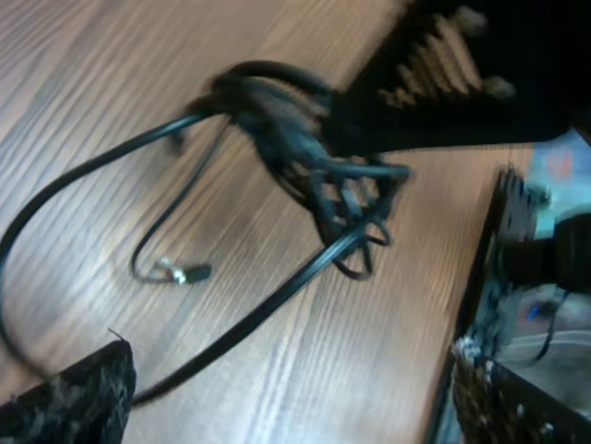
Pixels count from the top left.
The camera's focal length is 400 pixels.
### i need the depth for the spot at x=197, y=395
31.4 cm.

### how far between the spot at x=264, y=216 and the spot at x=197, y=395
16.0 cm.

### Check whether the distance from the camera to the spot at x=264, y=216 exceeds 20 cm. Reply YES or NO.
YES.

